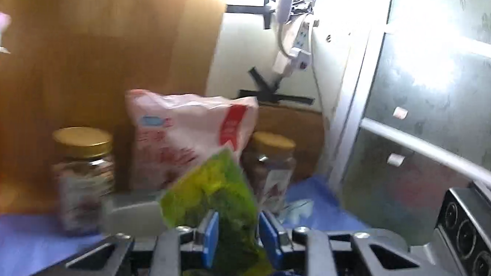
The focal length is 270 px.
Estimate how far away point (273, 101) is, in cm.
58.5
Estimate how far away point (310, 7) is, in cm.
49.0
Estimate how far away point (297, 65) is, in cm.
50.9
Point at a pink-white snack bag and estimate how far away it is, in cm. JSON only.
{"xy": [180, 130], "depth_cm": 42.2}
